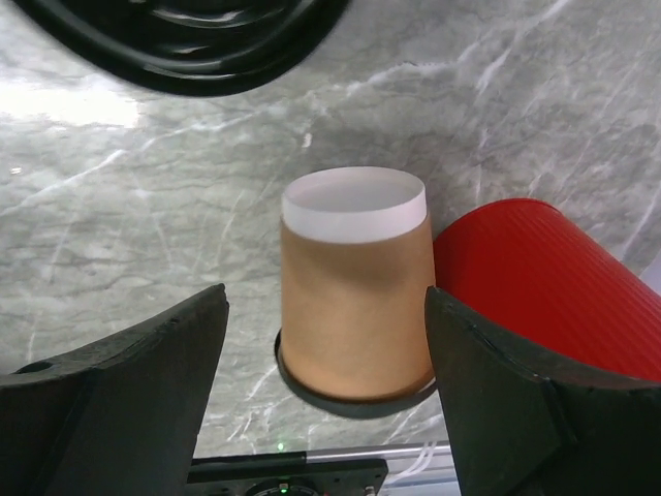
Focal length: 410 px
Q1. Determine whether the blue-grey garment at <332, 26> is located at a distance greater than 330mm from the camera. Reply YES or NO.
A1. not in frame

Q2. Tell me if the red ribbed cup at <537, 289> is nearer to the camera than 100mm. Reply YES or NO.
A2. NO

